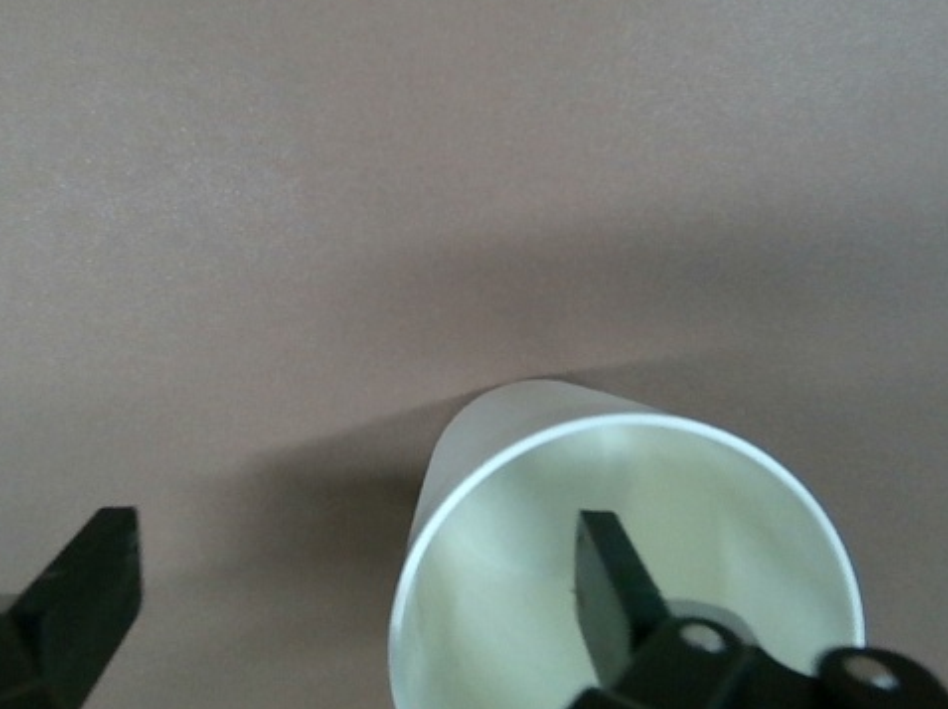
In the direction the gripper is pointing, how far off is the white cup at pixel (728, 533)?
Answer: 1.0 cm
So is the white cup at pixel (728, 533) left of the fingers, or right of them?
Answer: right
